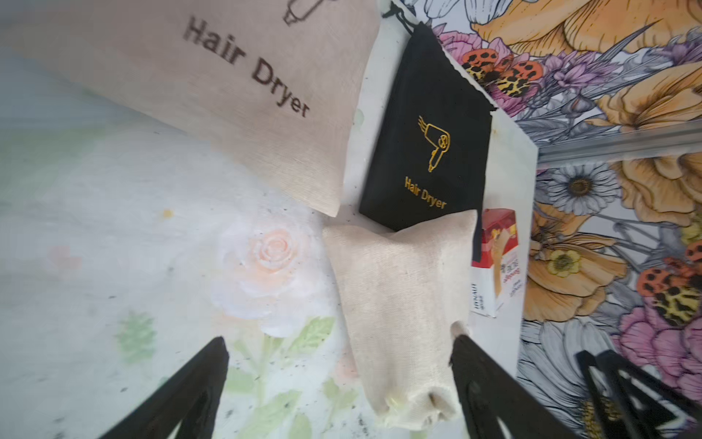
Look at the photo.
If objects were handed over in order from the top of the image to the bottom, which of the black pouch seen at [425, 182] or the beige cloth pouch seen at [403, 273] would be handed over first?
The black pouch
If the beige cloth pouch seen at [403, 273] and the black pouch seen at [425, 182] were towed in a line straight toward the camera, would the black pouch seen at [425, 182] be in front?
No
